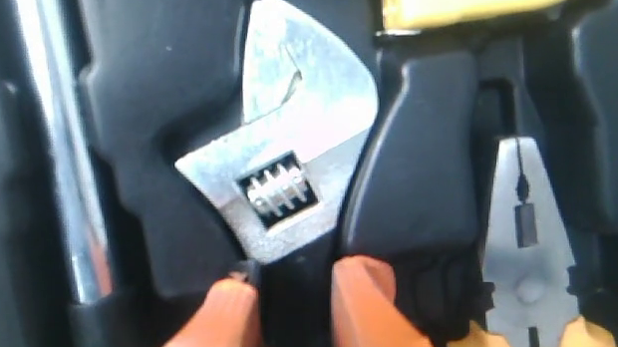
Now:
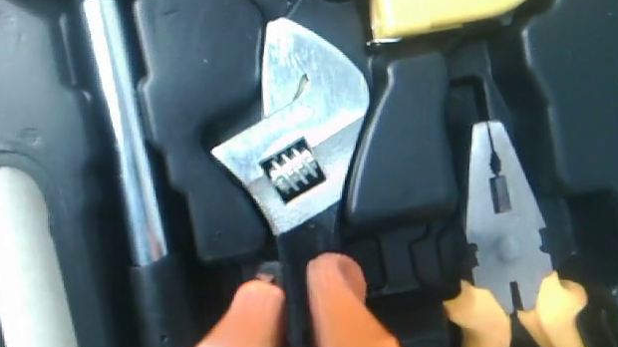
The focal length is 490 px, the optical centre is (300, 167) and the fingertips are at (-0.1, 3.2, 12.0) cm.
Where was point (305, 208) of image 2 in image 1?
[290, 236]
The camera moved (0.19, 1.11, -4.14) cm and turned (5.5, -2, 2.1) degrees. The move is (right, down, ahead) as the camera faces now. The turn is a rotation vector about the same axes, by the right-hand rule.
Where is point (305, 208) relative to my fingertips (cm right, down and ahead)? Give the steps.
In image 1: (290, 236)
Lens distortion: small
With the camera's turn undone = (290, 236) rotated by (-5.5, 2, -2.1) degrees = (311, 285)
Parallax in y = 285 - 208 = 77 px
Pixels from centre = 285 - 167 = 118 px
Depth = (focal length * move down - pixels from centre * move ahead) / parallax = (490 * 1.11 - 118 * (-4.14)) / 77 = (543.9 - (-488.52)) / 77 = 1032.42 / 77 = 13.4 cm
Right of the camera = (x - centre x) * depth / focal length = (305 - 300) * 13.4 / 490 = 0.1 cm
Down from the camera = (y - centre y) * depth / focal length = (208 - 167) * 13.4 / 490 = 1.1 cm
Offset = (right, down, depth) - fingertips = (0.1, 1.1, 13.4) - (-0.1, 3.2, 12.0) = (0.2, -2.1, 1.4) cm
Would the fingertips close on that exact spot? no
